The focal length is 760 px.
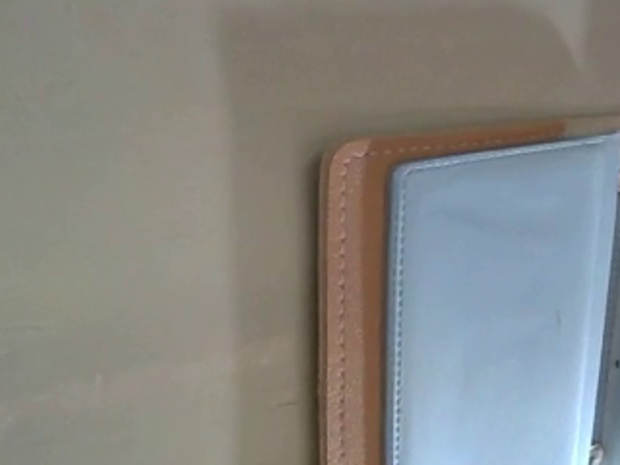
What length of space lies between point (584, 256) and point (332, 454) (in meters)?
0.07

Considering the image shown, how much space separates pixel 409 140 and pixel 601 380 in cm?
8.1

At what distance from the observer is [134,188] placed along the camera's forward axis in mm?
125

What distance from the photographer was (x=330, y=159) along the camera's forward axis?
13.8cm

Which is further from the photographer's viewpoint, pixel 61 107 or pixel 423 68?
pixel 423 68

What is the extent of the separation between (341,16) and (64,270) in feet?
0.21

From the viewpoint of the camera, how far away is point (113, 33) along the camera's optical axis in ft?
0.39

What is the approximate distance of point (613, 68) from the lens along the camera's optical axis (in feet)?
0.54

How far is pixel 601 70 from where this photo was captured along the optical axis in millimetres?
164

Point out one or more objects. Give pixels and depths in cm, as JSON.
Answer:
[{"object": "card holder", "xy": [580, 316], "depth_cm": 16.6}]

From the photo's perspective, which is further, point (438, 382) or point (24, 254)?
point (438, 382)

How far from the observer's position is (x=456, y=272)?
0.15 meters

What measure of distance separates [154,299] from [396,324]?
0.04 meters

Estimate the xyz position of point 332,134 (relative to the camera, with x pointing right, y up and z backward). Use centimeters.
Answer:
(0.4, 1.8, -13.9)

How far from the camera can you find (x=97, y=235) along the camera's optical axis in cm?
12.5

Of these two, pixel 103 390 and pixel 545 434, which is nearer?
pixel 103 390

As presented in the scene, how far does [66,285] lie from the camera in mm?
125

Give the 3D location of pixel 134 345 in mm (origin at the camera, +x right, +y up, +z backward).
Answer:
(-29, -19, -132)
